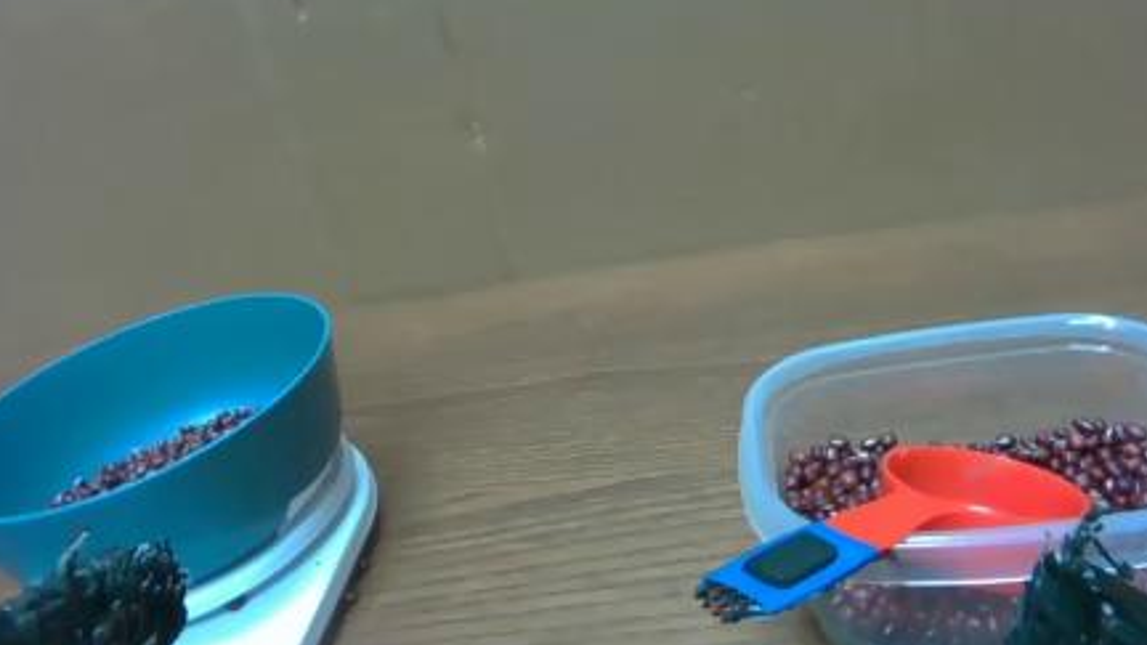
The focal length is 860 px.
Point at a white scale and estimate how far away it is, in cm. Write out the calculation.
Position in the image: (269, 609)
Edge pixels: (212, 579), (325, 633)
Span in pixels = √((325 - 212)² + (633 - 579)²) = 125 px
True span ≈ 5.1 cm
Depth = focal length × true span / span in pixels = 860 × 5.1 / 125 = 35.1 cm
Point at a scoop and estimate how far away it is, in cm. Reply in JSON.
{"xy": [959, 489], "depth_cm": 28.2}
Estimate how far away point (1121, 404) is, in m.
0.320
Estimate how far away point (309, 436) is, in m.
0.356
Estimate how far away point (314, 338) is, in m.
0.412
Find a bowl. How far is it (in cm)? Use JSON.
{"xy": [232, 351], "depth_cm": 44.5}
